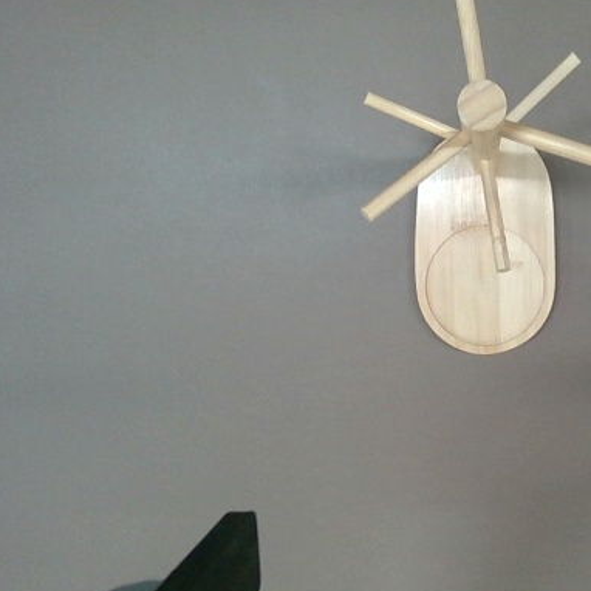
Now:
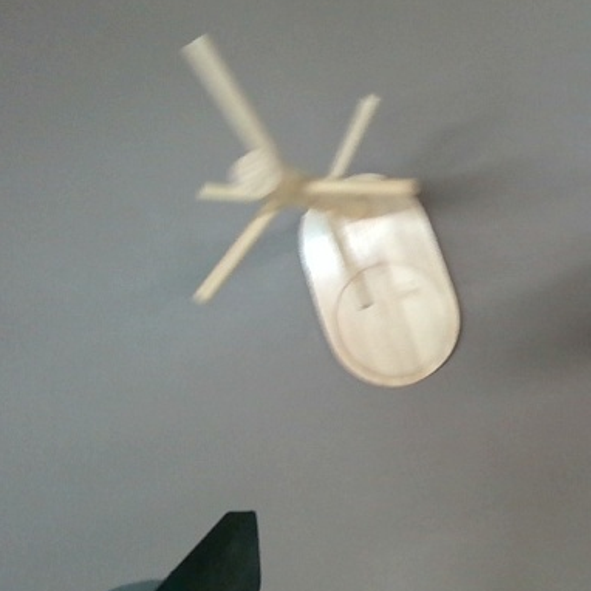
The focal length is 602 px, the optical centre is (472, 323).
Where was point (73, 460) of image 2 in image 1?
[118, 327]
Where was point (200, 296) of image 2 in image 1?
[362, 211]
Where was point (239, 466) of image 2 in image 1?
[283, 383]
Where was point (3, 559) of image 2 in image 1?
[20, 403]
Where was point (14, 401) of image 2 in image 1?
[76, 250]
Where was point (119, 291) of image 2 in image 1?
[216, 171]
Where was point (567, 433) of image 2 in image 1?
out of view
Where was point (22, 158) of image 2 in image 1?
[157, 3]
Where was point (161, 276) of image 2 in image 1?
[264, 169]
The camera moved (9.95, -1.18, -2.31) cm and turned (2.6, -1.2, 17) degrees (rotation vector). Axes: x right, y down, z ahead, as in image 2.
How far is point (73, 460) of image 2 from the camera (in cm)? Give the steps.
Same point in image 1: (118, 327)
Lens distortion: small
Corrected for the turn = (118, 327) rotated by (-2.6, 1.2, -17) degrees = (153, 455)
Disparity in x = 153 - 73 = 80 px
Pixels from centre = 153 - 472 = -319 px
Depth = (focal length × move right - pixels from centre × move ahead) / disparity = (602 × 9.95 - (-319) × (-2.31)) / 80 = (5989.9 - 736.89) / 80 = 5253.01 / 80 = 65.7 cm
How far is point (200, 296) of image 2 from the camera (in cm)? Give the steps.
Same point in image 1: (362, 211)
Lens distortion: small
Corrected for the turn = (362, 211) rotated by (-2.6, 1.2, -17) degrees = (352, 274)
Disparity in x = 352 - 200 = 152 px
Pixels from centre = 352 - 472 = -120 px
Depth = (focal length × move right - pixels from centre × move ahead) / disparity = (602 × 9.95 - (-120) × (-2.31)) / 152 = (5989.9 - 277.2) / 152 = 5712.7 / 152 = 37.6 cm
